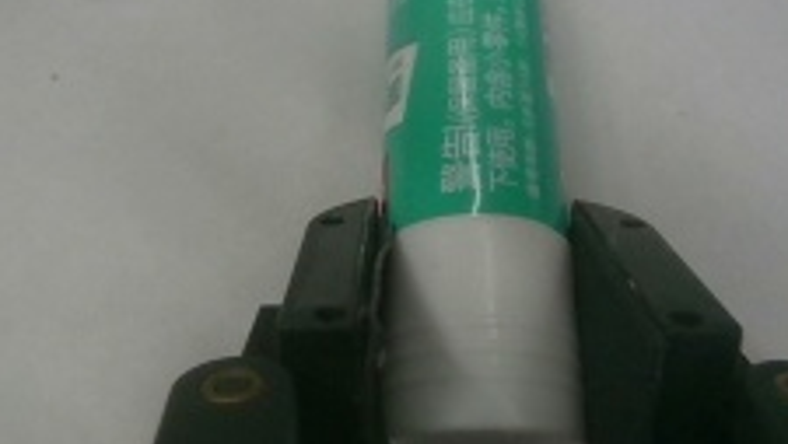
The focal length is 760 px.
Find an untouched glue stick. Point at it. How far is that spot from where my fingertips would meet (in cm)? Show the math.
Where the fingertips would meet: pixel (458, 271), depth ≈ 11.2 cm
Untouched glue stick: pixel (478, 347), depth ≈ 7.3 cm
Ahead = object depth - fingertip depth = 7.3 - 11.2 = -3.9 cm
Right of the fingertips ≈ -0.1 cm
Down from the fingertips ≈ 0.5 cm
Distance = √(ahead² + right² + down²) = √((-3.9)² + (-0.1)² + 0.5²) = 3.9 cm
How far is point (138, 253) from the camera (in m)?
0.117
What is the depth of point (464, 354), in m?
0.072
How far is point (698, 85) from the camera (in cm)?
12.8
